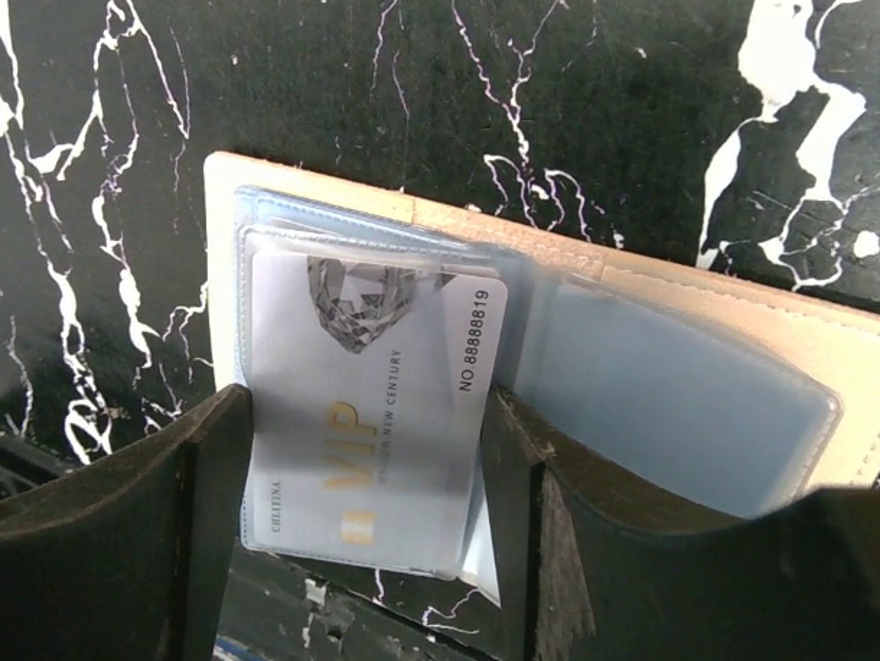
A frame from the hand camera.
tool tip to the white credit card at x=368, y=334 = 2.0 centimeters
